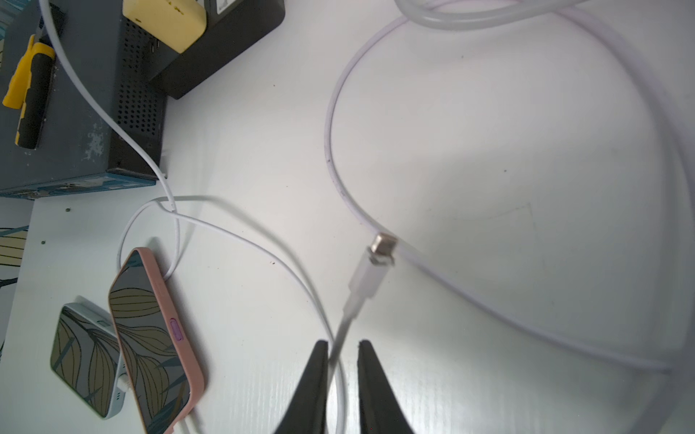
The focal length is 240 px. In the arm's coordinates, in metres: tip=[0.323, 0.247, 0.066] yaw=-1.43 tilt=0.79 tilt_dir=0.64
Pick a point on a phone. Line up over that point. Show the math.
Phone: pixel (165, 373)
Going straight down, the gripper lands at: (382, 325)
Error right in the picture: about -0.182 m
Error up in the picture: about -0.050 m
Picture right, in the arm's axes = (cos(yaw), sin(yaw)) = (cos(-1.43), sin(-1.43)) = (0.140, -0.990)
Picture up, in the arm's axes = (-sin(yaw), cos(yaw)) = (0.990, 0.140)
Move = error right * picture right + error up * picture up = -0.182 * (0.140, -0.990) + (-0.050) * (0.990, 0.140) = (-0.075, 0.173) m
Goal = tip + move = (0.323, 0.247) + (-0.075, 0.173) = (0.248, 0.420) m
Distance to move = sqrt((-0.075)^2 + 0.173^2) = 0.189 m
Lined up to begin with (within 0.02 m)? 0.189 >= 0.02, so no
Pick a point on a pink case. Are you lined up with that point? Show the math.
Pink case: pixel (189, 364)
Going straight down, the gripper lands at: (382, 325)
Error right in the picture: about -0.156 m
Error up in the picture: about -0.040 m
Picture right, in the arm's axes = (cos(yaw), sin(yaw)) = (cos(-1.43), sin(-1.43)) = (0.140, -0.990)
Picture up, in the arm's axes = (-sin(yaw), cos(yaw)) = (0.990, 0.140)
Move = error right * picture right + error up * picture up = -0.156 * (0.140, -0.990) + (-0.040) * (0.990, 0.140) = (-0.061, 0.149) m
Goal = tip + move = (0.323, 0.247) + (-0.061, 0.149) = (0.262, 0.396) m
Distance to move = sqrt((-0.061)^2 + 0.149^2) = 0.161 m
Lined up (within 0.02 m)? 0.161 >= 0.02, so no
